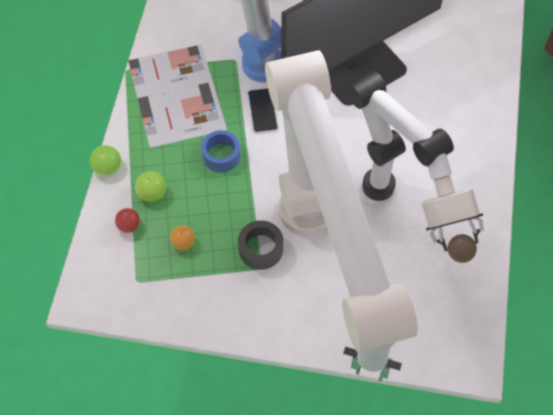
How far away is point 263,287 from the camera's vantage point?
2195mm

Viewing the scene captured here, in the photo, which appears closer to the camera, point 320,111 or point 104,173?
point 320,111

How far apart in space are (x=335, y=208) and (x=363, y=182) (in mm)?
483

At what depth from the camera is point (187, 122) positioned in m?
2.420

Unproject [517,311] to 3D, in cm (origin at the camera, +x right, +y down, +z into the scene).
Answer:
(84.4, 36.5, 316.6)

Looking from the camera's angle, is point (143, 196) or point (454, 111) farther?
point (454, 111)

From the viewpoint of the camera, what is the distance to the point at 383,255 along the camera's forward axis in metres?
2.236

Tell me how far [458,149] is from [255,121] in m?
0.543

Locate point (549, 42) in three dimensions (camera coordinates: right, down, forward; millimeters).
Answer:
(1105, -667, 3660)

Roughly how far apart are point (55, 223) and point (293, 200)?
1.464 metres

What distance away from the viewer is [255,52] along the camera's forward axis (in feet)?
7.795

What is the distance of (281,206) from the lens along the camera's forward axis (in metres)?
2.262

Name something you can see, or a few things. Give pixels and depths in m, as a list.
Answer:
- phone [262, 111]: 2.428 m

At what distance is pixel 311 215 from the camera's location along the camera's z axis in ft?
7.314

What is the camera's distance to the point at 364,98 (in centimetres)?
205.8

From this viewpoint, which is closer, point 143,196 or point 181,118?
point 143,196

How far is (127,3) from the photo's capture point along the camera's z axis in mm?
3823

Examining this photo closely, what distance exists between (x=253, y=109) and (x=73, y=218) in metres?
1.179
